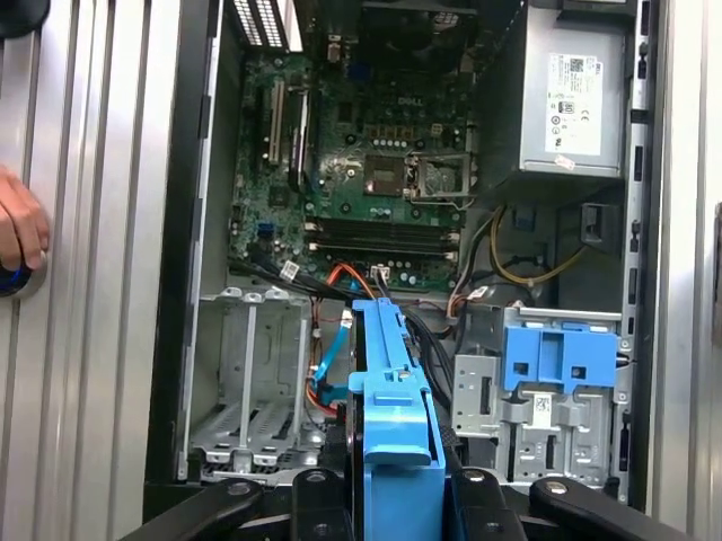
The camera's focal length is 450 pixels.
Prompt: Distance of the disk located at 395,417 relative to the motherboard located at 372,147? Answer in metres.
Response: 0.394 m.

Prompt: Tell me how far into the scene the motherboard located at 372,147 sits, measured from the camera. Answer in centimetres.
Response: 47.7 cm.

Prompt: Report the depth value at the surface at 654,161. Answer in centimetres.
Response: 32.5 cm.

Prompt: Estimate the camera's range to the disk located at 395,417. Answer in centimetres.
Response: 12.5 cm.

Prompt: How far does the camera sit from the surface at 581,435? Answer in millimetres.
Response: 329 mm.

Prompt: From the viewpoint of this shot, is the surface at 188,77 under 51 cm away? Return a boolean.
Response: True

